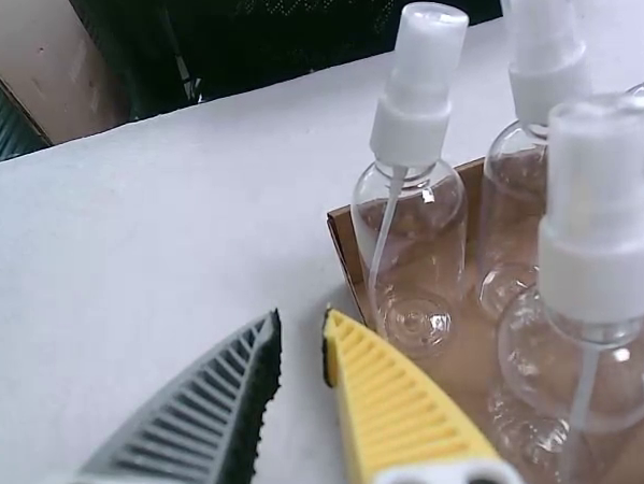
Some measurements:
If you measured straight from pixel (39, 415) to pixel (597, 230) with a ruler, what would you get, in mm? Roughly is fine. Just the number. 259
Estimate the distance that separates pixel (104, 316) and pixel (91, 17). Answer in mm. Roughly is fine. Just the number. 1137
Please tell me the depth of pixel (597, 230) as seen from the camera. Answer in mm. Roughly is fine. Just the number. 93
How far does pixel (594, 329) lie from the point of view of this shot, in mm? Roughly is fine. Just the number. 104
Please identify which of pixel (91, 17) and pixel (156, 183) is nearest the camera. pixel (156, 183)
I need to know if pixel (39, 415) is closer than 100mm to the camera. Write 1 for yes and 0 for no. 0
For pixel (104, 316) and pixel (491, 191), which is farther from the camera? pixel (104, 316)
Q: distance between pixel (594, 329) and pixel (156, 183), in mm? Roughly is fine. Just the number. 309
